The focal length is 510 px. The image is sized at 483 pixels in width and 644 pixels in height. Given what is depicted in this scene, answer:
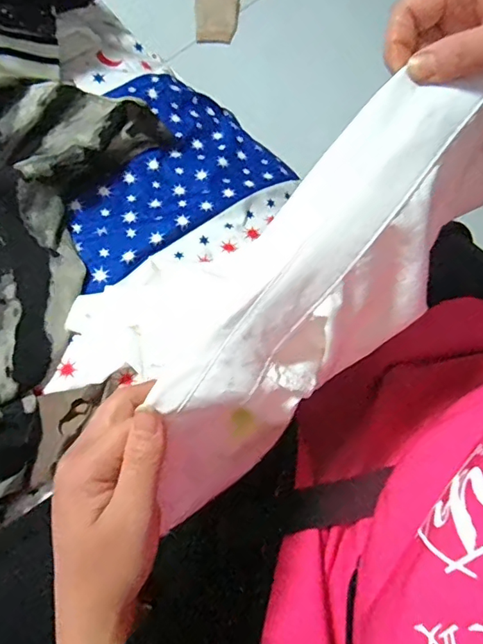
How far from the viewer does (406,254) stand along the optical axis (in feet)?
0.91

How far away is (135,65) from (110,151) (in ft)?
0.66

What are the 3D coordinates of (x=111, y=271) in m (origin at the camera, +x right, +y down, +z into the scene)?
(-0.147, -0.058, 0.583)

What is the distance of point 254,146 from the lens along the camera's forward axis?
28.44 inches

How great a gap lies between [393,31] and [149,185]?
0.44 meters

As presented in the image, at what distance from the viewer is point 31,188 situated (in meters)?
0.56

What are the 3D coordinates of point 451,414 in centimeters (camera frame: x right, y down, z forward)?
(14.8, 6.5, 35.1)

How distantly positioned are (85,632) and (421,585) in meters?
0.16

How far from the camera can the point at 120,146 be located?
2.047ft

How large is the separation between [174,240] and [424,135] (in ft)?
1.28

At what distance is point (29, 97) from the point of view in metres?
0.62

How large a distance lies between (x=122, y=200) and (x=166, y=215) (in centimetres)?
5.8

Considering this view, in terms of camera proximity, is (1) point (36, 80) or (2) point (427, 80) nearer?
(2) point (427, 80)

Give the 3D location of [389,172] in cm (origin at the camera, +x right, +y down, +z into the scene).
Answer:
(7.6, -7.7, 25.4)

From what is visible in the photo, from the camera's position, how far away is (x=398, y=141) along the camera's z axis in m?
0.25

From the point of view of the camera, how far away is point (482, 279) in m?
0.59

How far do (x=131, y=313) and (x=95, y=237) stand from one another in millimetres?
117

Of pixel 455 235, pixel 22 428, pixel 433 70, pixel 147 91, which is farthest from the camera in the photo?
pixel 147 91

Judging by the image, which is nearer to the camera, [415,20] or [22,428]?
[415,20]

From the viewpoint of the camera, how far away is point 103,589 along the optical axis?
0.801 ft

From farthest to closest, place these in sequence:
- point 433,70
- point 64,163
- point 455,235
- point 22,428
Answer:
point 455,235, point 64,163, point 22,428, point 433,70

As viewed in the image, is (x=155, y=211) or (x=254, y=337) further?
(x=155, y=211)

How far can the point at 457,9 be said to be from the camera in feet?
0.79
